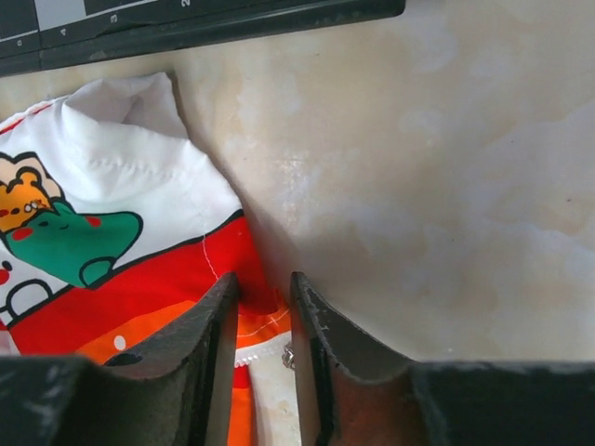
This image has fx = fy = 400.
Which has the larger distance to the camera, the spot at pixel (x=442, y=317) or the spot at pixel (x=22, y=296)? Answer in a sentence. Depth comparison of the spot at pixel (x=442, y=317) and the spot at pixel (x=22, y=296): the farther is the spot at pixel (x=22, y=296).
Need the closer of the spot at pixel (x=545, y=110) and the spot at pixel (x=401, y=424) to the camera. Answer in a sentence. Between the spot at pixel (x=545, y=110) and the spot at pixel (x=401, y=424), the lens is nearest to the spot at pixel (x=401, y=424).
Is the camera closer to the spot at pixel (x=535, y=85) than to the spot at pixel (x=434, y=342)? True or false? true
In this image, is the spot at pixel (x=288, y=277) over 8.6cm away from the camera? True or false? true
how far between the spot at pixel (x=288, y=277) and the spot at pixel (x=434, y=342)
Answer in a sentence. Taking depth into account, the spot at pixel (x=288, y=277) and the spot at pixel (x=434, y=342) are 5.6cm apart.
How far are the spot at pixel (x=535, y=85) and the spot at pixel (x=442, y=317) from each other? Answer in a sentence. The segment joining the spot at pixel (x=535, y=85) and the spot at pixel (x=442, y=317) has a length of 7.0cm.
Distance between the spot at pixel (x=401, y=424) and the spot at pixel (x=545, y=110) please
Answer in a sentence. Taking depth into account, the spot at pixel (x=401, y=424) and the spot at pixel (x=545, y=110) are 9.3cm apart.
